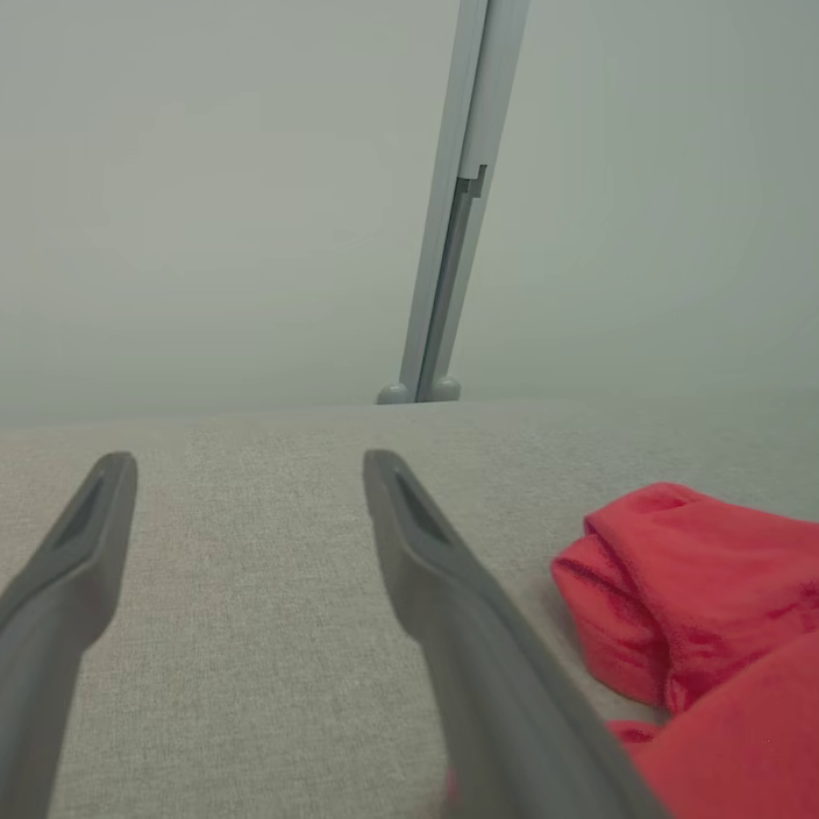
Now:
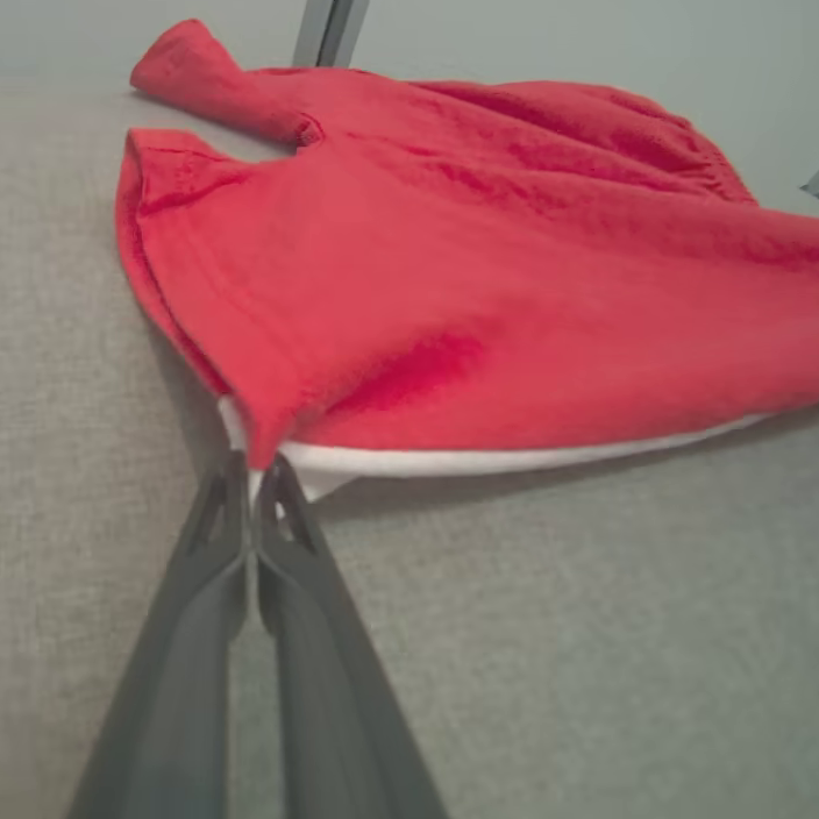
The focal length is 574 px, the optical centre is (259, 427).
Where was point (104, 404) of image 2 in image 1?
[278, 712]
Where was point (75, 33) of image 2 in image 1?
[236, 352]
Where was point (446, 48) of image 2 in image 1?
[540, 317]
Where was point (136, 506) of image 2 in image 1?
[303, 796]
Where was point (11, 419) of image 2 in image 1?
[220, 724]
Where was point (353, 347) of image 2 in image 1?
hidden
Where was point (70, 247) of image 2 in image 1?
[251, 581]
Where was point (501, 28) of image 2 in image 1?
[589, 295]
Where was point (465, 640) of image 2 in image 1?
out of view
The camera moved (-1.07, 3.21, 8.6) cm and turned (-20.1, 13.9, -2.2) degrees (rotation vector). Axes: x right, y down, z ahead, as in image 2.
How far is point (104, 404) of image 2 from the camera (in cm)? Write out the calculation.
Match in image 1: (278, 712)
Lens distortion: small
With the camera's turn undone = (278, 712) rotated by (20.1, -13.9, 2.2) degrees = (134, 491)
Shift in y = 491 - 404 = 87 px
Pixels from centre = 491 - 427 = 64 px
Depth = (focal length * move down - pixels from centre * move ahead) / shift = (574 * 3.21 - 64 * 8.6) / 87 = (1842.54 - 550.4) / 87 = 1292.14 / 87 = 14.9 cm
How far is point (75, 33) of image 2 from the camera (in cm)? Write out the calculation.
Match in image 1: (236, 352)
Lens distortion: too large to triangulate
Depth by eye ~ 50.2 cm
